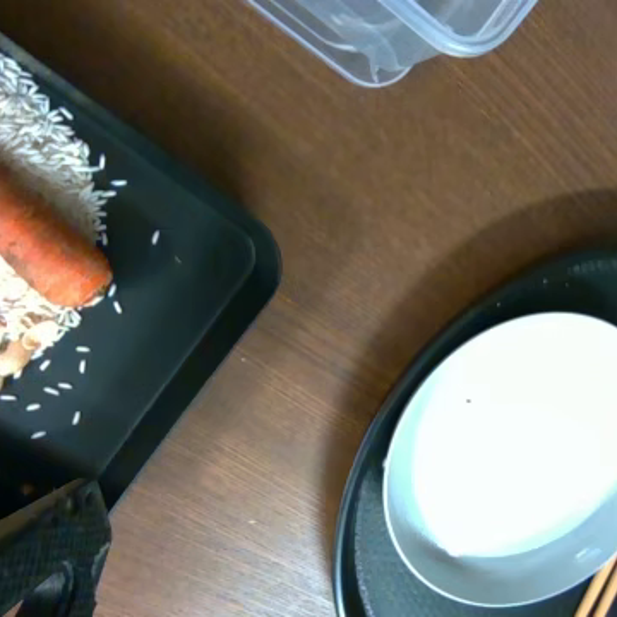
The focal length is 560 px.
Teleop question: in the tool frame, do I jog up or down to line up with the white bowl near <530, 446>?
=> down
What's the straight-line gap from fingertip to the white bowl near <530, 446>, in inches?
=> ~10.6in
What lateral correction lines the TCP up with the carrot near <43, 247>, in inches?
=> 5.4in left
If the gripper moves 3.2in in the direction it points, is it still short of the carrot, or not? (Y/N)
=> Y
